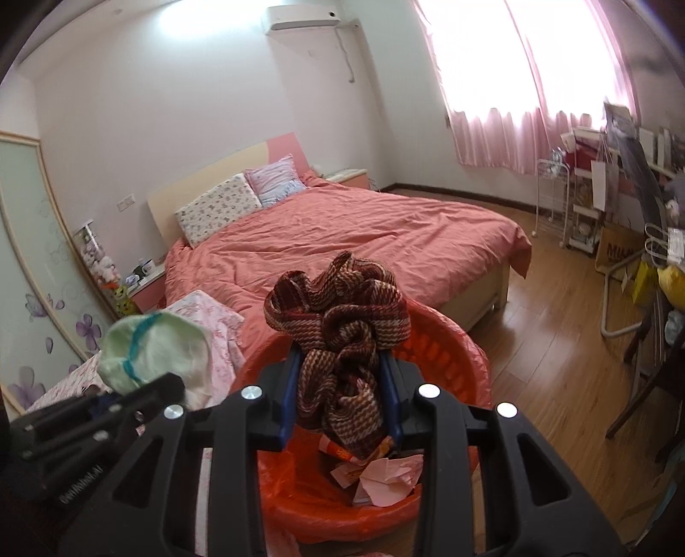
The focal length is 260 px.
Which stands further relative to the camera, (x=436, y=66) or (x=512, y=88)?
(x=436, y=66)

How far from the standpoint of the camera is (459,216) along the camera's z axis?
995 mm

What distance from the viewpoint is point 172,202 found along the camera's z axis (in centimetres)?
183.6

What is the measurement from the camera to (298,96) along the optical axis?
2.154m

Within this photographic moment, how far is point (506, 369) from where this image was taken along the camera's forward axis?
0.877 m

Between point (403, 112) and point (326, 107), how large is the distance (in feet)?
2.769

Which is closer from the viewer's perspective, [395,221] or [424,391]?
[424,391]

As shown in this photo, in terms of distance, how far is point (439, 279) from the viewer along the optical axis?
2.422ft

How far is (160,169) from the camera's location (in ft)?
5.729

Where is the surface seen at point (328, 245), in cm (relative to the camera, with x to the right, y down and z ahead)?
(-5.4, -15.0, 113.9)

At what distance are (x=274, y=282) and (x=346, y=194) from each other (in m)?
1.016

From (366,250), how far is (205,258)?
1104 mm

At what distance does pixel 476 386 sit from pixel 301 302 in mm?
178

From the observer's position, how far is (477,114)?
170.7 cm

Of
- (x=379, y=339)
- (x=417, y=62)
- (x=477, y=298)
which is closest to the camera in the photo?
(x=379, y=339)

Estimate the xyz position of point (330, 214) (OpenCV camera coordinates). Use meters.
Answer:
(-0.057, -0.378, 1.485)

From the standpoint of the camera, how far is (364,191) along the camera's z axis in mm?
1727
